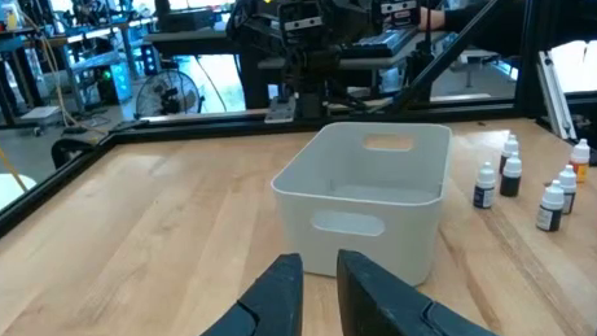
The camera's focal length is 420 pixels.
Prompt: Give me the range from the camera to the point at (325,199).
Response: roughly 12.9 inches

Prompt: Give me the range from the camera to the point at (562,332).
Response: roughly 11.6 inches

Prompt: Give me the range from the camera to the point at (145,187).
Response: roughly 23.0 inches

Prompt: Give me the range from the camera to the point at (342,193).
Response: roughly 19.7 inches

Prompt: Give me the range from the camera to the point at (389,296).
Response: roughly 3.0 inches

